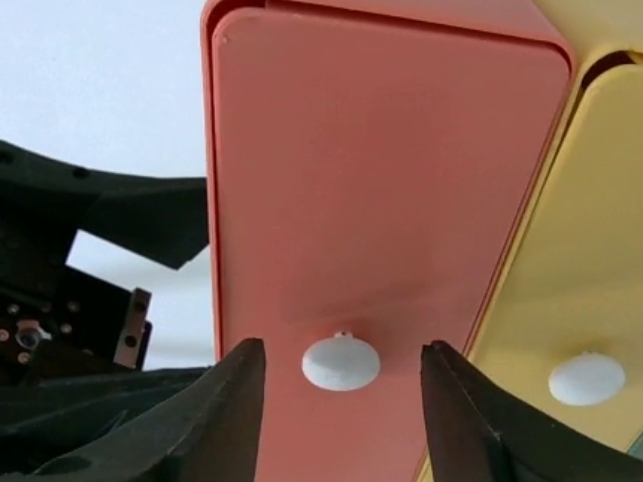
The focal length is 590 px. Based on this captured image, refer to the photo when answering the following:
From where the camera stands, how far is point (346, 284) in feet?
0.486

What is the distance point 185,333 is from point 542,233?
642 mm

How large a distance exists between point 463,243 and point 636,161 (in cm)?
4.2

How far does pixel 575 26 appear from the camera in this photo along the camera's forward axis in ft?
0.395

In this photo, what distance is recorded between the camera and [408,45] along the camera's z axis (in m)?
0.110

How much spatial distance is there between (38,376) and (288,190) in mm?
164

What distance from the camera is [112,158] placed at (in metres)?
0.624

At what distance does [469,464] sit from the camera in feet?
0.291

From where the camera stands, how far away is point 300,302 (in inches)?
6.01

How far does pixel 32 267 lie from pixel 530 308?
8.36 inches

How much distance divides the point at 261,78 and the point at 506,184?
58 millimetres

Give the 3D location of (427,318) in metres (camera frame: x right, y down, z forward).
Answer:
(0.029, 0.021, 0.156)

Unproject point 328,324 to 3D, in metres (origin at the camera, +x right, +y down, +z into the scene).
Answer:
(0.002, 0.023, 0.157)

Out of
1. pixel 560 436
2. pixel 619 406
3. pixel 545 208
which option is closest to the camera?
pixel 560 436

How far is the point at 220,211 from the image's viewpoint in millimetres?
135

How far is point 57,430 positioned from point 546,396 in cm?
16.4

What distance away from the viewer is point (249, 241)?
14.0cm

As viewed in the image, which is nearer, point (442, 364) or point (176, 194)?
point (442, 364)

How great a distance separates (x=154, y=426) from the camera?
8.9 cm

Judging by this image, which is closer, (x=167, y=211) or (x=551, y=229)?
(x=551, y=229)

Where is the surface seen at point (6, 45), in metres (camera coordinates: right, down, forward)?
(-0.295, -0.183, 0.570)

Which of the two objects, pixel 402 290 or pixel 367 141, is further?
pixel 402 290

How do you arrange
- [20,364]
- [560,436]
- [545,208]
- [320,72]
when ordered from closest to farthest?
[560,436] < [320,72] < [545,208] < [20,364]
